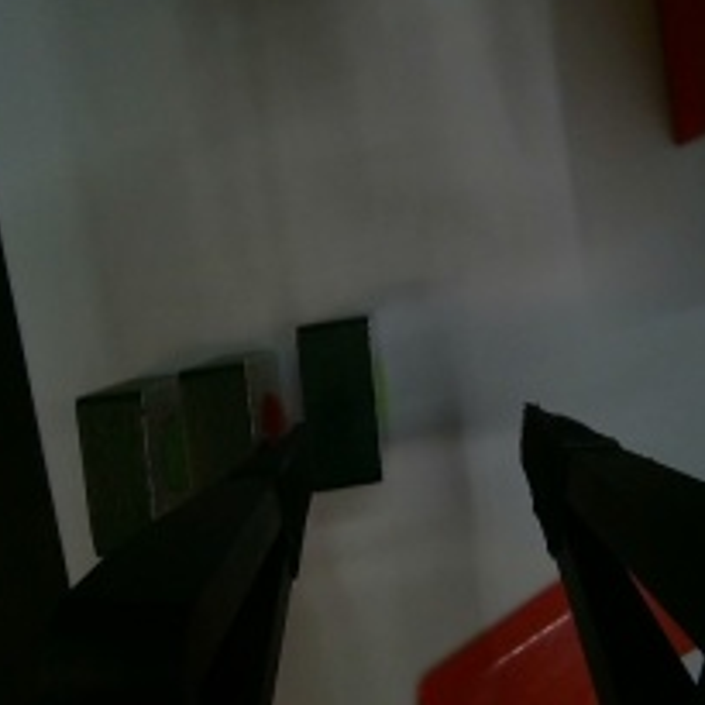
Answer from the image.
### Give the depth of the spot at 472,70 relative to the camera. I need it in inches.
around 7.2 in

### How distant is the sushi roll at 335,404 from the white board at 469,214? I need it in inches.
around 2.8 in

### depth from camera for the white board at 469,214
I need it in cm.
around 18.6 cm

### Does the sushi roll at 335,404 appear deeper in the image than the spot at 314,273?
no

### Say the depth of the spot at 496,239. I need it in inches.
around 7.3 in

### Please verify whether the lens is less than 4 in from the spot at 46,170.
no

